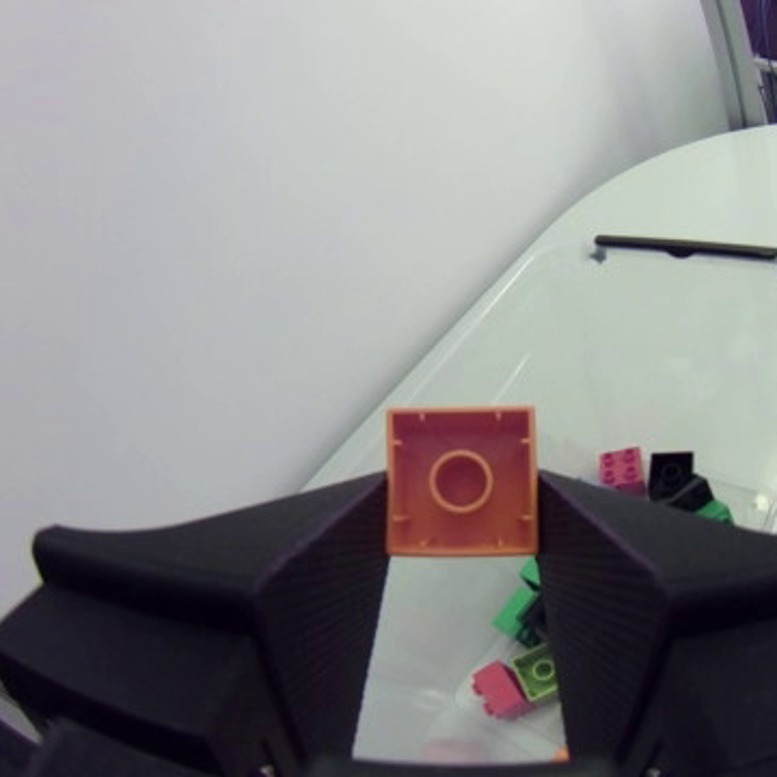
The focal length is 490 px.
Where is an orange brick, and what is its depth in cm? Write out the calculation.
Position in the image: (460, 450)
Edges: (461, 409), (461, 555)
Size in the image = 555 - 409 = 146 px
True size ≈ 3.1 cm
Depth = focal length * true size / size in the image = 490 * 3.1 / 146 = 10.4 cm
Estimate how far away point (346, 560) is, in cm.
6.9
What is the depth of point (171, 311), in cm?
37.2
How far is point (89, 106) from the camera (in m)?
0.27
